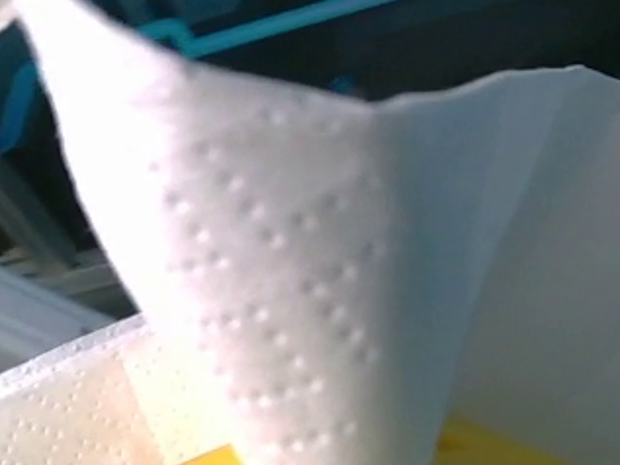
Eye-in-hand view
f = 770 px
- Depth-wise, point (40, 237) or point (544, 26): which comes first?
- Point (544, 26).
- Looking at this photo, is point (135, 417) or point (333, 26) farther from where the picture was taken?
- Point (333, 26).
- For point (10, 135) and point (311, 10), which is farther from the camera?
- Point (10, 135).
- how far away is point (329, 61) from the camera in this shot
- 69.9 cm.
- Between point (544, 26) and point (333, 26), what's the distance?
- 19.1 cm.
